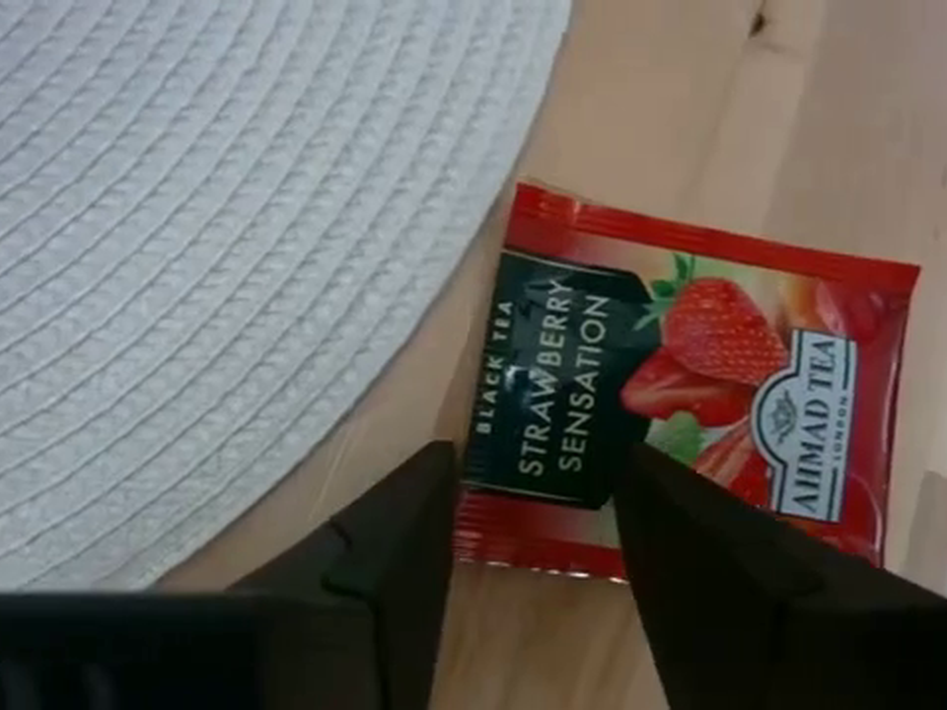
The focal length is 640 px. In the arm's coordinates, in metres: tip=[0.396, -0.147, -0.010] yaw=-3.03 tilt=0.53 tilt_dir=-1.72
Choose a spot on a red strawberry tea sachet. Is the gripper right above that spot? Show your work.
Red strawberry tea sachet: pixel (683, 403)
Spot straight below the gripper: (539, 471)
Offset right in the picture ≈ 0.025 m
Offset up in the picture ≈ 0.011 m
Picture right, in the arm's axes = (cos(yaw), sin(yaw)) = (cos(-3.03), sin(-3.03)) = (-0.994, -0.111)
Picture up, in the arm's axes = (-sin(yaw), cos(yaw)) = (0.111, -0.994)
Move = offset right × picture right + offset up × picture up = 0.025 × (-0.994, -0.111) + 0.011 × (0.111, -0.994) = (-0.024, -0.014) m
New position = tip + move = (0.396, -0.147) + (-0.024, -0.014) = (0.372, -0.161) m
Length of the move = √((-0.024)² + (-0.014)²) = 0.028 m
Lined up (within 0.02 m)? 0.028 ≥ 0.02, so no
